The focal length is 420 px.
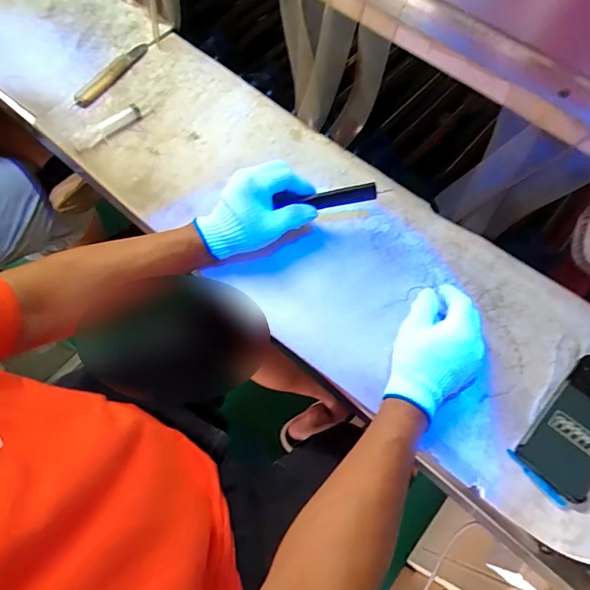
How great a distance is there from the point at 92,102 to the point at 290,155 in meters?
0.328

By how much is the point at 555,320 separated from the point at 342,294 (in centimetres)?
28.3

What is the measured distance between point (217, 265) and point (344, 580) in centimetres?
38.4

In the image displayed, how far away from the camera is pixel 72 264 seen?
48.6 centimetres

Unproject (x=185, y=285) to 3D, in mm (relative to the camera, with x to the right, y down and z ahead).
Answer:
(-153, -14, 594)

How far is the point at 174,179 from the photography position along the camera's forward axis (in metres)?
0.647

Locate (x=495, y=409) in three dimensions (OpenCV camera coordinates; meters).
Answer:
(0.242, 0.137, 0.511)

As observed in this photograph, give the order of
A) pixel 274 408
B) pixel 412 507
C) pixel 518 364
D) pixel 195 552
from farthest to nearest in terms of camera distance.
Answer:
pixel 274 408
pixel 412 507
pixel 518 364
pixel 195 552

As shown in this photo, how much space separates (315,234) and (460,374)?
0.272 m

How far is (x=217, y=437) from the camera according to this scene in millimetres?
594

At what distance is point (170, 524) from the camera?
388 millimetres

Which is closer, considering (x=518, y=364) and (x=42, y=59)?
(x=518, y=364)

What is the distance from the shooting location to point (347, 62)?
580 millimetres

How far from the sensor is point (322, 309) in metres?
0.565

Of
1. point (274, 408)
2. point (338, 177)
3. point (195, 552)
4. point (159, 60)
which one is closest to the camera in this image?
point (195, 552)

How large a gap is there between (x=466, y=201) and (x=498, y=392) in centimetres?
25.8

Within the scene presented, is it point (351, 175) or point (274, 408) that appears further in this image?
point (274, 408)

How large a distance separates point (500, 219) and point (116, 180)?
54.6 centimetres

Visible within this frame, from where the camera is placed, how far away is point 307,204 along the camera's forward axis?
553 millimetres

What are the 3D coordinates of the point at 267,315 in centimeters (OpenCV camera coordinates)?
(-3.6, 2.7, 56.1)

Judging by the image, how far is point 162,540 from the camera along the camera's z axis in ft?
1.174

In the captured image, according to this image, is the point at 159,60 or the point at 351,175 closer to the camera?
the point at 351,175

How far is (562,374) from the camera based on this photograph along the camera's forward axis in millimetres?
523
